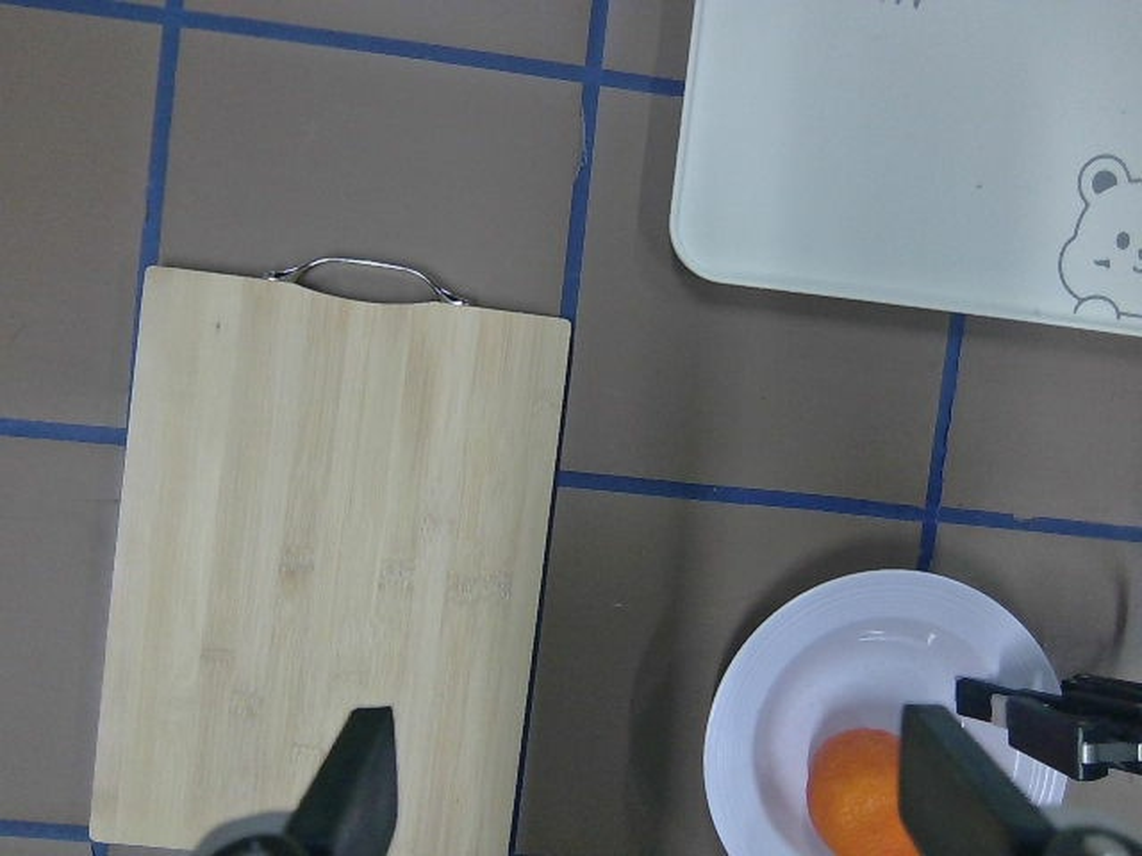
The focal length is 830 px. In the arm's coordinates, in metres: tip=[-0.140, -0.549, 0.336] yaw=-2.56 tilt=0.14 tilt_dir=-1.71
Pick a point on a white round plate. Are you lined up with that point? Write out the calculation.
White round plate: pixel (869, 642)
Spot straight below the gripper: (550, 524)
Error right in the image ≈ 0.193 m
Error up in the image ≈ -0.076 m
Image right, in the arm's axes = (cos(yaw), sin(yaw)) = (cos(-2.56), sin(-2.56)) = (-0.836, -0.549)
Image up, in the arm's axes = (-sin(yaw), cos(yaw)) = (0.549, -0.836)
Move = error right × image right + error up × image up = 0.193 × (-0.836, -0.549) + (-0.076) × (0.549, -0.836) = (-0.203, -0.042) m
Target = tip + move = (-0.140, -0.549) + (-0.203, -0.042) = (-0.343, -0.591) m
Distance to move = √((-0.203)² + (-0.042)²) = 0.207 m
Lined up (within 0.02 m)? 0.207 ≥ 0.02, so no
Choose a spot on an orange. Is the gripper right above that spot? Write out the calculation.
Orange: pixel (853, 771)
Spot straight below the gripper: (550, 524)
Error right in the image ≈ 0.172 m
Error up in the image ≈ -0.144 m
Image right, in the arm's axes = (cos(yaw), sin(yaw)) = (cos(-2.56), sin(-2.56)) = (-0.836, -0.549)
Image up, in the arm's axes = (-sin(yaw), cos(yaw)) = (0.549, -0.836)
Move = error right × image right + error up × image up = 0.172 × (-0.836, -0.549) + (-0.144) × (0.549, -0.836) = (-0.223, 0.026) m
Target = tip + move = (-0.140, -0.549) + (-0.223, 0.026) = (-0.363, -0.523) m
Distance to move = √((-0.223)² + 0.026²) = 0.225 m
Lined up (within 0.02 m)? 0.225 ≥ 0.02, so no
